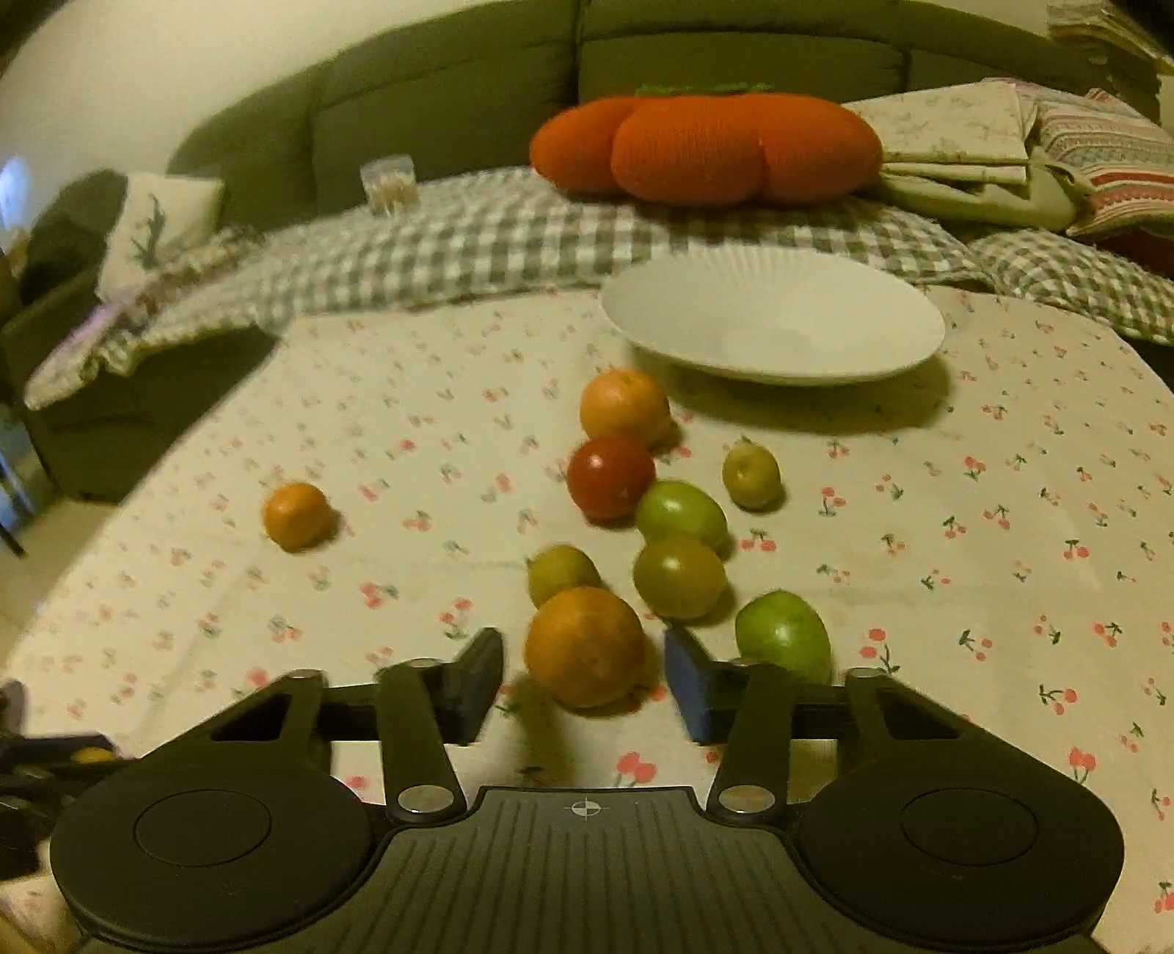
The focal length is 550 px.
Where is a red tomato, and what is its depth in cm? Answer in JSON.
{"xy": [610, 478], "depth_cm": 21.7}
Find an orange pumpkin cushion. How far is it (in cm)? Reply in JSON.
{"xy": [704, 147], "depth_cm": 36.7}
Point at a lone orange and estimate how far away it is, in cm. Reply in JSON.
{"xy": [296, 515], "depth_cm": 23.8}
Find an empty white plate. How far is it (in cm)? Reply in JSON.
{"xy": [773, 323], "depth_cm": 35.2}
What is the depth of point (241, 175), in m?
0.891
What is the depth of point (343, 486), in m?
0.282
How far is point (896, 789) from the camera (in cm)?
5.3
